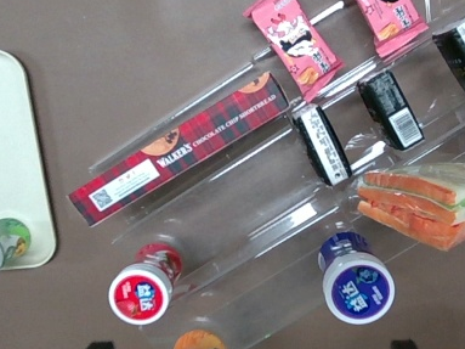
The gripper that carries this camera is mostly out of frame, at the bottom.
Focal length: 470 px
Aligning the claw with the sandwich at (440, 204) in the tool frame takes 118mm to the right and 15mm up.
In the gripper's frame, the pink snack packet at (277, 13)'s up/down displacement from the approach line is 185mm up.
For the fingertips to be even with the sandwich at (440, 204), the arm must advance 184mm.
